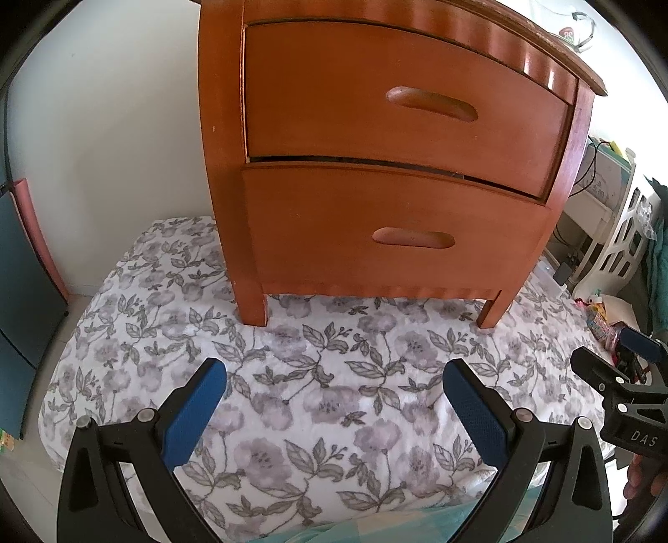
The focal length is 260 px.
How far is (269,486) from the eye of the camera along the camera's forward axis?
0.233 meters

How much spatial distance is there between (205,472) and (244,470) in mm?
55

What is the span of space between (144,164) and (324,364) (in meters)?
0.738

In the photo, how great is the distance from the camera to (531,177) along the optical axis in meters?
0.228

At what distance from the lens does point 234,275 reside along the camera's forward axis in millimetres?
332

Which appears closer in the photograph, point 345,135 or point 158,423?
point 158,423

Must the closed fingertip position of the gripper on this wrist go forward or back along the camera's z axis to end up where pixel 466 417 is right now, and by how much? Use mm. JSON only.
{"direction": "back", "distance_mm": 46}

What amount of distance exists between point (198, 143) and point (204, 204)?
0.592ft

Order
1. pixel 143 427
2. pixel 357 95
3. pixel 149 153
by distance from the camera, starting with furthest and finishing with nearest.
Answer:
1. pixel 149 153
2. pixel 357 95
3. pixel 143 427

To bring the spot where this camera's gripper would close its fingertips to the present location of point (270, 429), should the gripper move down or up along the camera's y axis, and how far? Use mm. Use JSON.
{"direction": "down", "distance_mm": 150}

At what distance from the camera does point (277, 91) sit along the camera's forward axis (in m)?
0.183

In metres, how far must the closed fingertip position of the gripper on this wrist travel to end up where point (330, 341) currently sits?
0.268

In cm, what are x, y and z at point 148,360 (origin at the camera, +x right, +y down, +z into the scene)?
(-30.7, 12.2, 33.2)

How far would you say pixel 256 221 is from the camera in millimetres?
259

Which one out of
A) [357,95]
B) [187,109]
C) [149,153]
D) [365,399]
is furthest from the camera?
[149,153]

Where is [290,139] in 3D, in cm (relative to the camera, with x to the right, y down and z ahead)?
(-4.2, -14.5, 22.0)

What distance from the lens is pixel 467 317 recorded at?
0.439 m

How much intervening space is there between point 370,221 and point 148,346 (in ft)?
1.335

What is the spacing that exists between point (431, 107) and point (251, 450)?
0.437 meters

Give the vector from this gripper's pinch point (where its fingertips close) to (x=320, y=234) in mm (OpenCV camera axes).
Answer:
(-14, -91, 142)

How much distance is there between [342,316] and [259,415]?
212mm

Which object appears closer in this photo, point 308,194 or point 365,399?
point 308,194

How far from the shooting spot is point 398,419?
0.308 meters

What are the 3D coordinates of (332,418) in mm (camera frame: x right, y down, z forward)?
(-1, 173, 307)

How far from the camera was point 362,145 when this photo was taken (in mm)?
225

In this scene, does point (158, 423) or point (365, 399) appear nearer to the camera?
point (158, 423)

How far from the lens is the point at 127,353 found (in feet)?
1.095
